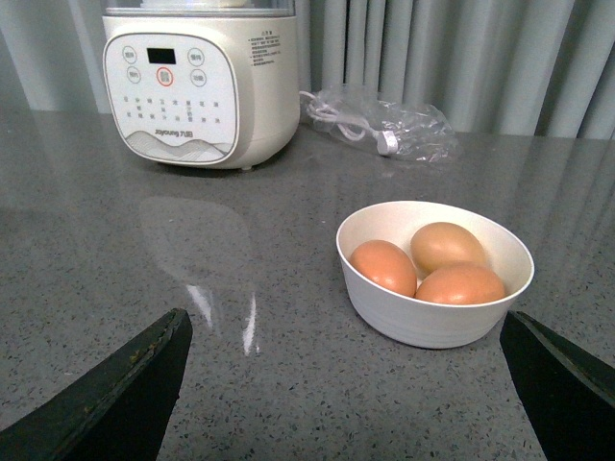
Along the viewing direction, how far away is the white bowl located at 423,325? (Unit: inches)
8.2 inches

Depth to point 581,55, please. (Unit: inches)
21.9 inches

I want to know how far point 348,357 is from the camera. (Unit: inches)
8.7 inches

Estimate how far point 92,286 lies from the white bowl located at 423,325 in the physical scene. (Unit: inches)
9.0 inches

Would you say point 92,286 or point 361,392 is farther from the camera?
point 92,286

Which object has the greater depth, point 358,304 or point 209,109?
point 209,109

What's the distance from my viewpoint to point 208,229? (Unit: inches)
13.7 inches

